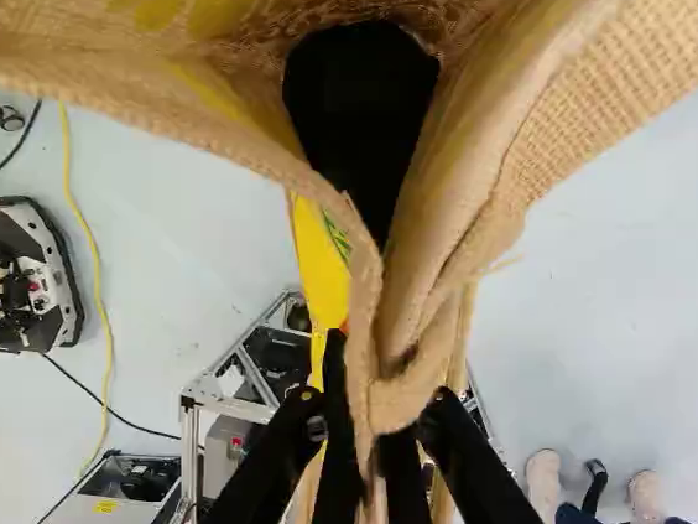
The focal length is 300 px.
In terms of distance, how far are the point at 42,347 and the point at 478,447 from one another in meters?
1.49

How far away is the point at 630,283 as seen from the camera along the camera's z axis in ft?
2.77

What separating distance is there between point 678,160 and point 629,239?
23.8 centimetres

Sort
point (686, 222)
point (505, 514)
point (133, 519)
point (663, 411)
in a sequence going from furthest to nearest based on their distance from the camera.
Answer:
point (133, 519) → point (663, 411) → point (686, 222) → point (505, 514)

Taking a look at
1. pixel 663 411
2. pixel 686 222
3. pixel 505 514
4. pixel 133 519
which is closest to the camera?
pixel 505 514

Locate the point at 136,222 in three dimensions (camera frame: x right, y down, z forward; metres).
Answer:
(-0.715, -0.132, 1.053)

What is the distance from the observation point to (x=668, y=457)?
1.01 m

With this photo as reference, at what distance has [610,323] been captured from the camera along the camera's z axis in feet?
2.93

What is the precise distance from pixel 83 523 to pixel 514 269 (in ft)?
5.70

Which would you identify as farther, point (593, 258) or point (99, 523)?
point (99, 523)

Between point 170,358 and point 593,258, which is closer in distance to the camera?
point 593,258

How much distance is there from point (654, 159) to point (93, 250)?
5.849ft

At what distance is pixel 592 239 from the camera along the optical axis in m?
0.83

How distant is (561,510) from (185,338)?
144.9cm

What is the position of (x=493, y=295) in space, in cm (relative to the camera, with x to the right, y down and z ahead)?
(46.9, 11.0, 92.8)

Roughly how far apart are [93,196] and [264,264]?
24.16 inches

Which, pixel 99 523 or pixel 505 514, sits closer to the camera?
pixel 505 514

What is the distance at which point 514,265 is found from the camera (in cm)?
89.1

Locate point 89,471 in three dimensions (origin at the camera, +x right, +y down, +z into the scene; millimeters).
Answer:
(-1112, 899, 1278)

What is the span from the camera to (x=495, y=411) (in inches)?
41.32

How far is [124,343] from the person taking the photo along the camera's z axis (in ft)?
3.90

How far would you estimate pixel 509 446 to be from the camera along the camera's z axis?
3.561ft

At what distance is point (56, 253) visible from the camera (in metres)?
1.03
